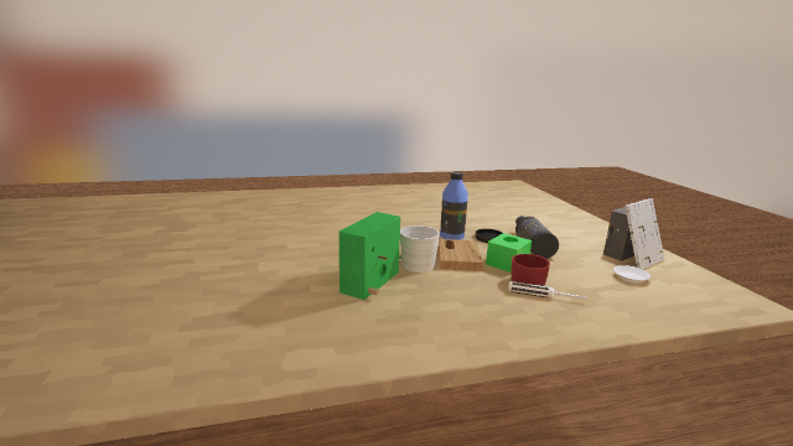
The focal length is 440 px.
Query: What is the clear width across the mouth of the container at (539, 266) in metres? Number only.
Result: 0.065
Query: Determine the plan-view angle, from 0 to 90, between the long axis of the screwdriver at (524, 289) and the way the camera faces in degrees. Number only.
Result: 74
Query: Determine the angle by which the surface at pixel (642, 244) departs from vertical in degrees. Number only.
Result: 22
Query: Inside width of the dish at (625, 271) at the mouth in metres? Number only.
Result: 0.062
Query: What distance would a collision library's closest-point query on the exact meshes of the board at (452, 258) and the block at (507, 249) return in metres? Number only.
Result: 0.012
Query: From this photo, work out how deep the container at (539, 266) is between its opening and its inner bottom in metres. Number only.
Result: 0.041
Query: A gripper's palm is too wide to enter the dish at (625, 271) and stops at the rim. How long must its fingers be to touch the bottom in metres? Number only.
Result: 0.010
